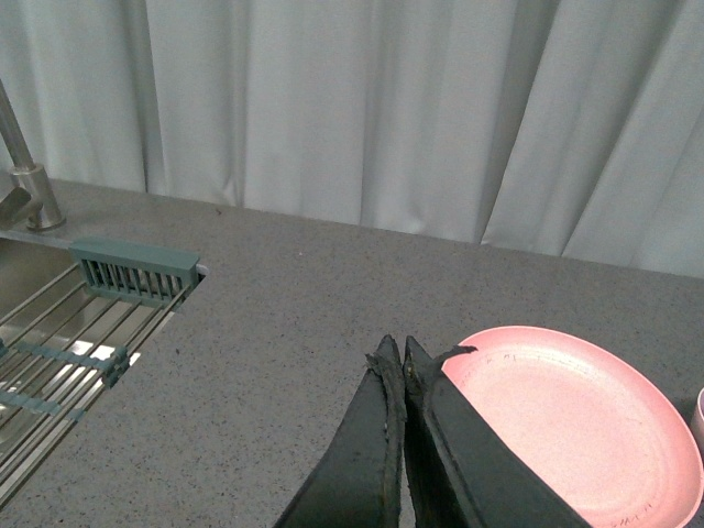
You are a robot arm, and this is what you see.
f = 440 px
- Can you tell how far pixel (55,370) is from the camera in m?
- It's roughly 0.528 m from the lens.
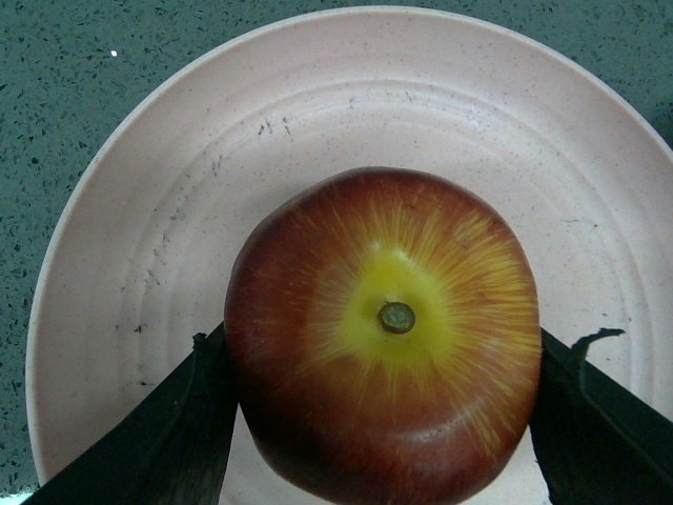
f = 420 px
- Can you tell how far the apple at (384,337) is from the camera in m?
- It's roughly 0.078 m from the lens.
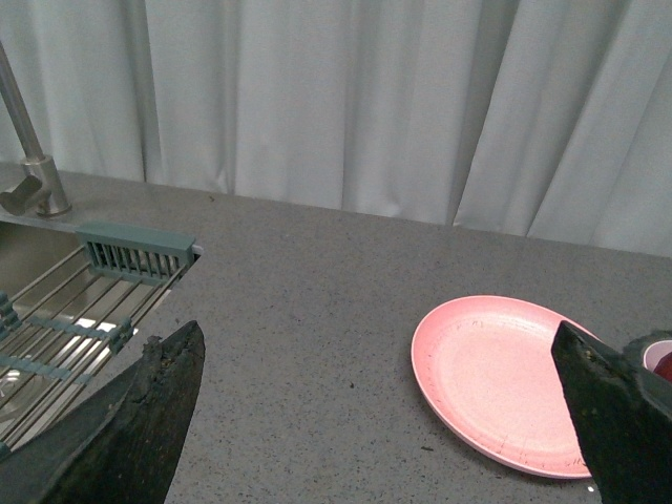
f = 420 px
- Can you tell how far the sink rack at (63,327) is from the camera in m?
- It's roughly 0.571 m from the lens.
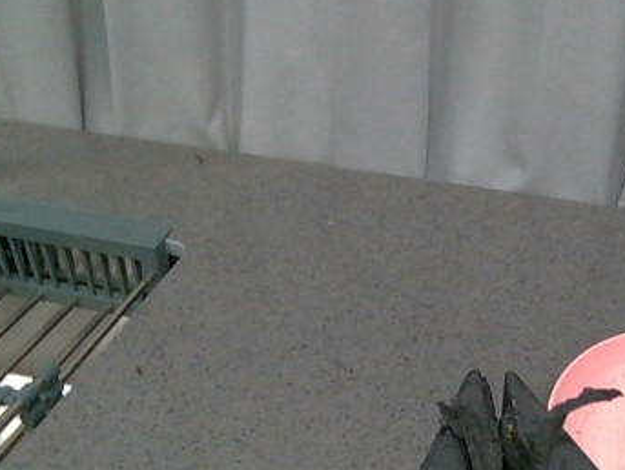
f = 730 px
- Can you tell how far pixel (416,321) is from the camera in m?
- It's roughly 0.560 m from the lens.
